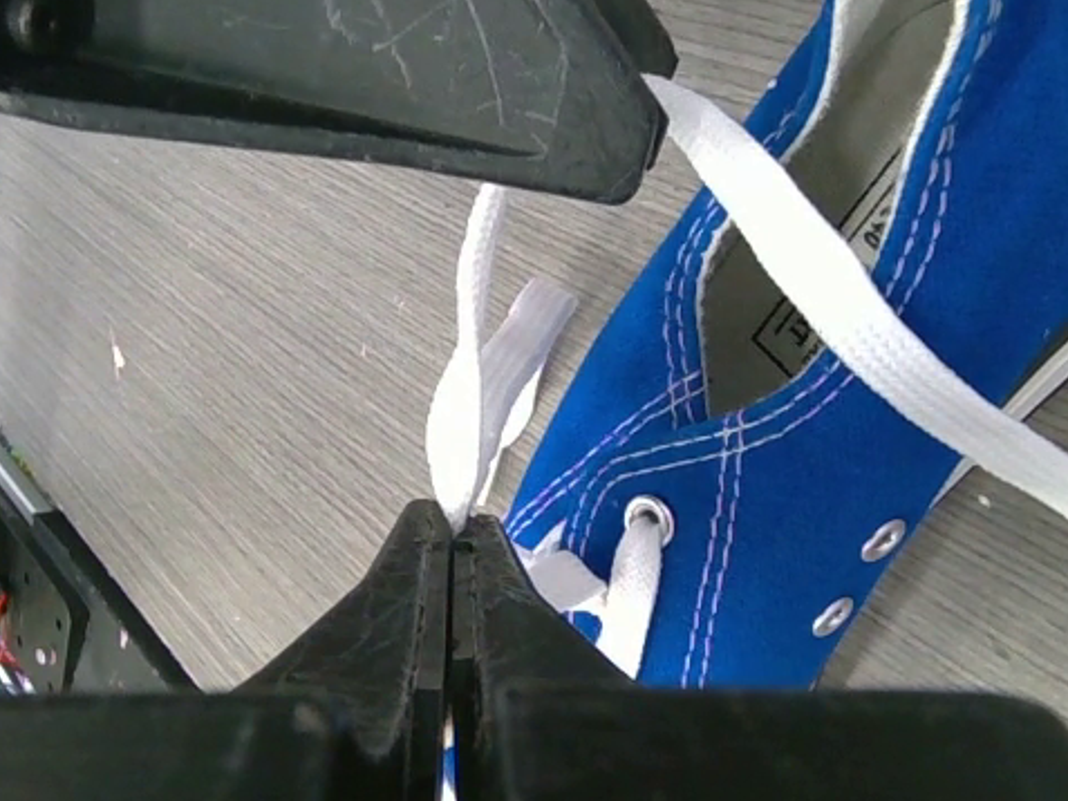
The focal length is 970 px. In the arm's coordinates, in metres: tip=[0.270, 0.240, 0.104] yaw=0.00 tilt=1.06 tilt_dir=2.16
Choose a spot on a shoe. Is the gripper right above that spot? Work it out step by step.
Shoe: pixel (945, 227)
Going straight down, the gripper lands at: (583, 501)
Error right in the picture ~ 0.062 m
Error up in the picture ~ 0.042 m
Picture right, in the arm's axes = (cos(yaw), sin(yaw)) = (cos(0.00), sin(0.00)) = (1.000, 0.000)
Picture up, in the arm's axes = (-sin(yaw), cos(yaw)) = (0.000, 1.000)
Move = error right * picture right + error up * picture up = 0.062 * (1.000, 0.000) + 0.042 * (0.000, 1.000) = (0.062, 0.042) m
New position = tip + move = (0.270, 0.240) + (0.062, 0.042) = (0.332, 0.282) m
Length of the move = sqrt(0.062**2 + 0.042**2) = 0.075 m
Lined up (within 0.02 m)? 0.075 >= 0.02, so no
